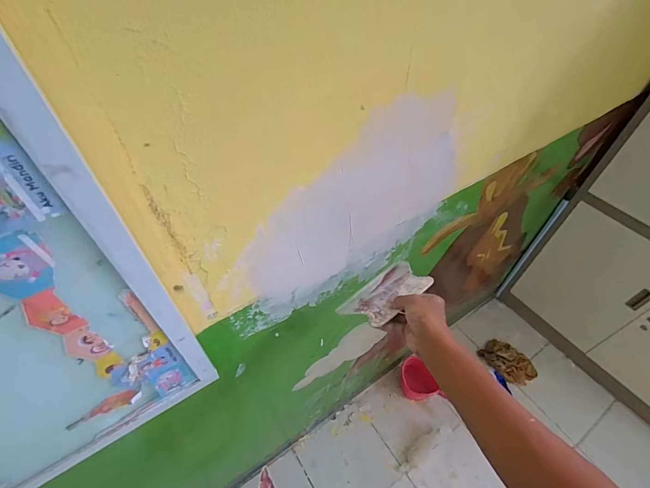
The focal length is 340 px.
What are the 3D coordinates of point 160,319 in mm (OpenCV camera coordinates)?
(-188, 86, 392)

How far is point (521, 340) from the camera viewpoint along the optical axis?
5.309 ft

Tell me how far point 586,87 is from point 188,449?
66.62 inches

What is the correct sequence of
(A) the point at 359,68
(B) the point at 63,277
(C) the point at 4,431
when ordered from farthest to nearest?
(C) the point at 4,431
(A) the point at 359,68
(B) the point at 63,277

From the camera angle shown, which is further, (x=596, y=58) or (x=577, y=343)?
(x=577, y=343)

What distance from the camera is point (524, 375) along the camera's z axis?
1478 mm

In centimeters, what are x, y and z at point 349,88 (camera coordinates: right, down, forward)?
(2.7, -17.3, 38.1)

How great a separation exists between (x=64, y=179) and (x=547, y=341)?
1869 mm

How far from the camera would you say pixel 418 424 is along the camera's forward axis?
1341 millimetres

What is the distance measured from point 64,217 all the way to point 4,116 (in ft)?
0.28

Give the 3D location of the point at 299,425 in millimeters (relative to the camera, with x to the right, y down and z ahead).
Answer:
(-94, 665, 1257)

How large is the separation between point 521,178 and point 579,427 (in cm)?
124.7

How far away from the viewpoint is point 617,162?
44.81 inches

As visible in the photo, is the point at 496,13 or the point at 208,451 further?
the point at 208,451

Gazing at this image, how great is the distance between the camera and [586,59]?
662mm

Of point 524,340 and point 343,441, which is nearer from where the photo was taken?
point 343,441

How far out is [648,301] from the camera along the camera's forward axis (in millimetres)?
1193

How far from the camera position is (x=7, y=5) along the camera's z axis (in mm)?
190

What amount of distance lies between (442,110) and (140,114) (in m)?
0.40

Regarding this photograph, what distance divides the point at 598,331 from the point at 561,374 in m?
0.27

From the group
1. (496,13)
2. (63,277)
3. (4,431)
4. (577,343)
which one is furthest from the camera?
(577,343)

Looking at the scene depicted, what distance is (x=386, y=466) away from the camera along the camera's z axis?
1262 millimetres

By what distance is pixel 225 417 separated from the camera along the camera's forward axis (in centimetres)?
133.5
